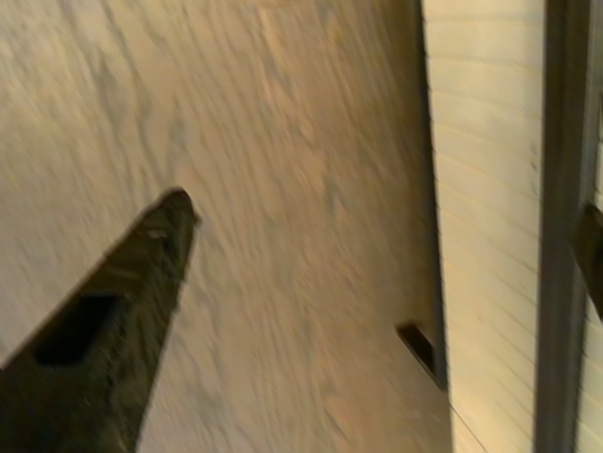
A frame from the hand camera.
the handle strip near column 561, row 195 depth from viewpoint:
20.9 cm
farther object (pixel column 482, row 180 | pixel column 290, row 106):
Pixel column 290, row 106
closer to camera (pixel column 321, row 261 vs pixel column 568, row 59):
Pixel column 568, row 59
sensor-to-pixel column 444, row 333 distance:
41.8 cm
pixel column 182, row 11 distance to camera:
39.4 cm
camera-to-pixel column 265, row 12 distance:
40.9 cm
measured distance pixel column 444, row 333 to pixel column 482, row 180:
17.2 cm
